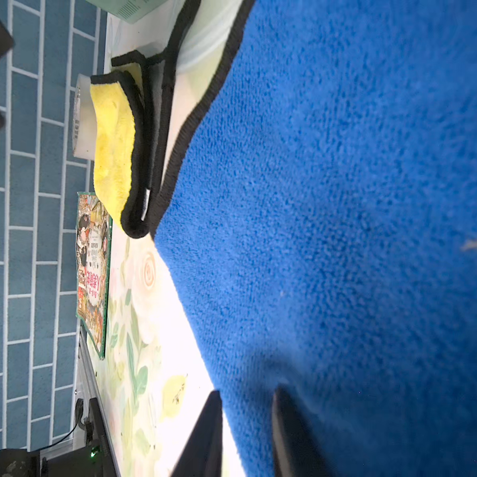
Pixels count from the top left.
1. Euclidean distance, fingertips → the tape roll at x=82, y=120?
14.3 in
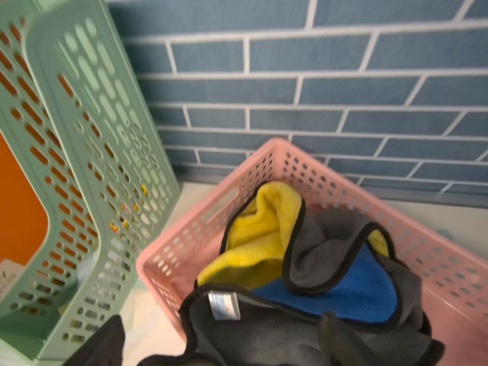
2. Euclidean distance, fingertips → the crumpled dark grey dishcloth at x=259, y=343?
6.7 in
